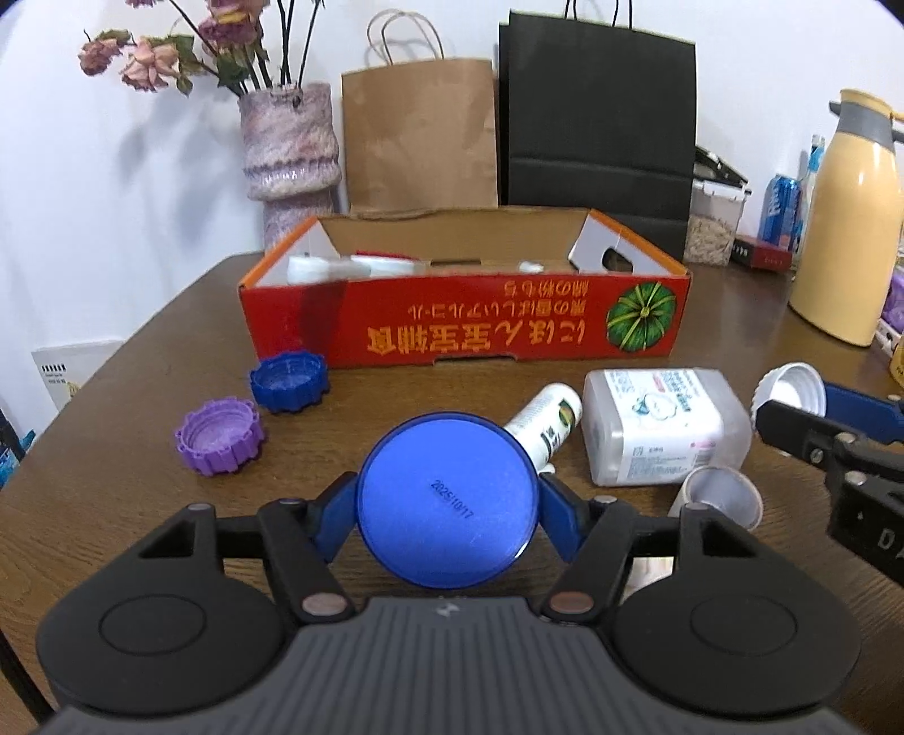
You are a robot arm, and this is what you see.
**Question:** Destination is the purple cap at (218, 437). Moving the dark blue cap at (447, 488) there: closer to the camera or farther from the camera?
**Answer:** Farther.

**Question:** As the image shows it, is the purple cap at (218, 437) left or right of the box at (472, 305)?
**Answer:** Left.

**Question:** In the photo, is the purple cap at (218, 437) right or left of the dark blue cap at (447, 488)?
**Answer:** Left.

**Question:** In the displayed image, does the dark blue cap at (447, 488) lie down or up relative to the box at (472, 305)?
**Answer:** Down.

